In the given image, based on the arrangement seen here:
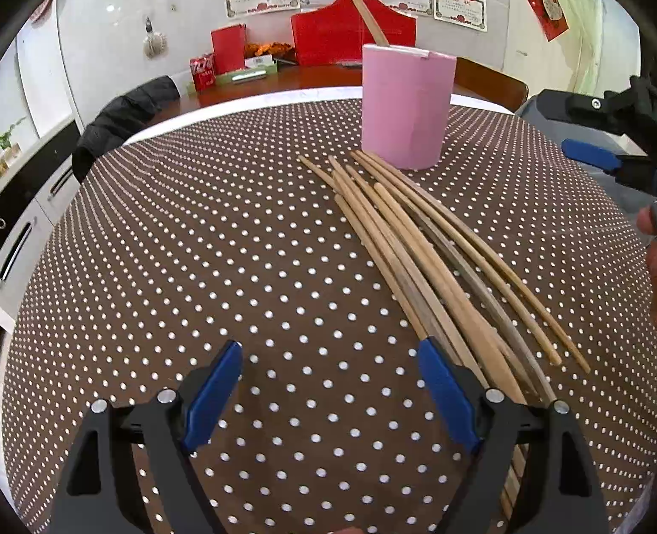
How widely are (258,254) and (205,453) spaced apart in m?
0.119

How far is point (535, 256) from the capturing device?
0.500ft

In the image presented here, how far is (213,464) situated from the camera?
8.6 centimetres

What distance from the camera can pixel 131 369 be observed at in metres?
0.112

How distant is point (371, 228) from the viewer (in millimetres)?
160

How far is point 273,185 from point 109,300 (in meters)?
0.159

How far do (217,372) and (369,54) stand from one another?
226mm

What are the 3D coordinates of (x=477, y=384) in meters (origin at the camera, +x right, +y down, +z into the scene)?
(0.051, 0.040, 0.073)

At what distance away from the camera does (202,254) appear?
0.162m

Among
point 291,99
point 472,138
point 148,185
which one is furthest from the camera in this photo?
point 291,99

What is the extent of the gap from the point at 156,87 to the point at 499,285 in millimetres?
954

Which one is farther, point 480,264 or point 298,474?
point 480,264

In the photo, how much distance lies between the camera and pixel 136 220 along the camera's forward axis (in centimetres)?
19.4

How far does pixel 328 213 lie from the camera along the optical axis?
7.24 inches

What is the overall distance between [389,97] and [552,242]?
181 mm

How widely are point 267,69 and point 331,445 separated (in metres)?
0.871

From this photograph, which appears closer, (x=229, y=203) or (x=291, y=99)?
(x=229, y=203)

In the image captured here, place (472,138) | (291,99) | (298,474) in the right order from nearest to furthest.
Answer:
(298,474), (472,138), (291,99)

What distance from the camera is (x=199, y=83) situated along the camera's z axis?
542 mm

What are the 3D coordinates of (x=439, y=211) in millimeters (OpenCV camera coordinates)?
(79, -40, 174)

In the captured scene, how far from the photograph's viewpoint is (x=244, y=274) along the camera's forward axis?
151mm

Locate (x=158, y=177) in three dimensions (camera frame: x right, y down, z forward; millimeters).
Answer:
(-191, -102, 238)
